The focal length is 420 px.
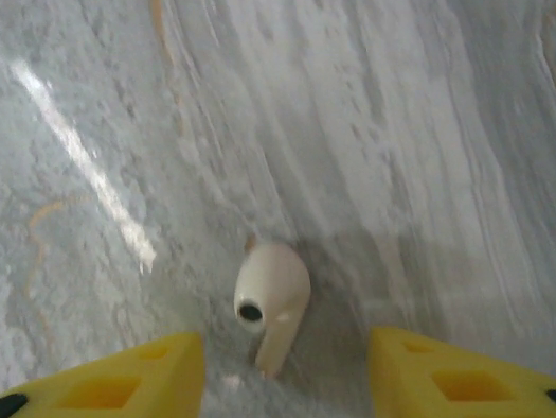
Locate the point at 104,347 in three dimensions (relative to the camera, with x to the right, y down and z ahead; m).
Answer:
(-0.043, 0.034, 0.103)

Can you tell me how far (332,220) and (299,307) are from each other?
20mm

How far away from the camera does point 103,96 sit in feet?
0.30

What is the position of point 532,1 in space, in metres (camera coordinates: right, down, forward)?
(0.052, -0.043, 0.082)

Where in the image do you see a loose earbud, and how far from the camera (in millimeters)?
[271, 293], 84 millimeters

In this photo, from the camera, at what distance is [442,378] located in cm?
7.2

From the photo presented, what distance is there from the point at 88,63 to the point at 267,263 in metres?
0.06

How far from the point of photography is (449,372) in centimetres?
7.2

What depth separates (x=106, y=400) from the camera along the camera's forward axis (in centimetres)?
7.5

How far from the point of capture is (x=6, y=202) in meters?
0.10

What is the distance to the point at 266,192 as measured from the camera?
0.305 ft

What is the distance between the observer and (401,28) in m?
0.08

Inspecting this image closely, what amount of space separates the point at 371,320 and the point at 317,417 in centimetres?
2.8

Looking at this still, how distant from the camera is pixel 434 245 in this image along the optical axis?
0.09 m

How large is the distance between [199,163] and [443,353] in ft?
0.20

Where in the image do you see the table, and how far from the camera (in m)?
(364, 97), 0.088 m
